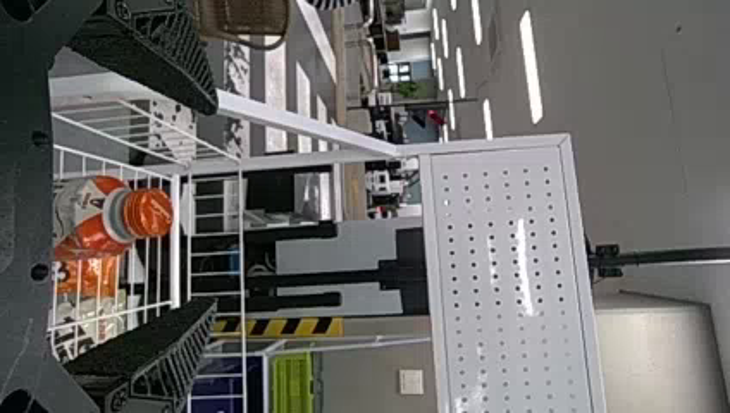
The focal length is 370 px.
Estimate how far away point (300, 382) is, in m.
1.760
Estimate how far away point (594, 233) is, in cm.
275.4
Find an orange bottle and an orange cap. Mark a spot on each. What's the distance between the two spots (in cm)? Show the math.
Orange bottle: at (107, 215), depth ≈ 26.9 cm
Orange cap: at (148, 205), depth ≈ 27.5 cm
Gap in the image plane ≈ 2.8 cm
Depth gap = 27.5 - 26.9 = 0.6 cm
Distance = √(gap in the image plane² + depth gap²) = √(2.8² + 0.6²) = 2.9 cm
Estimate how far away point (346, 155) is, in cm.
50.1
